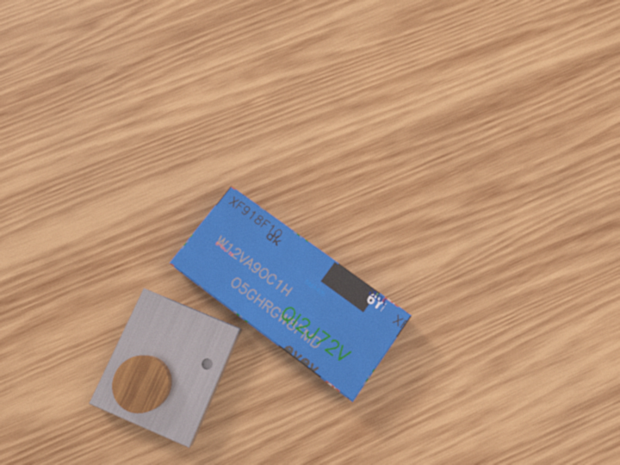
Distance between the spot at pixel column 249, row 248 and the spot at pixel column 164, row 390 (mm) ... 80
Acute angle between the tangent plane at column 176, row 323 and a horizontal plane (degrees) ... 0
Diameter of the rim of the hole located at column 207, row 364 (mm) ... 6
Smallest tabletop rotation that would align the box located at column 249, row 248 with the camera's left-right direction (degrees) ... 36
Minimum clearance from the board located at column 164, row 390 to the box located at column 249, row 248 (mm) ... 5
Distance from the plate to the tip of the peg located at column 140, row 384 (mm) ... 7
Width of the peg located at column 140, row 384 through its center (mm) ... 27
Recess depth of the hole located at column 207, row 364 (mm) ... 5
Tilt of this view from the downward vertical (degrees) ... 12
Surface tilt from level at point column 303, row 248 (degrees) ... 0
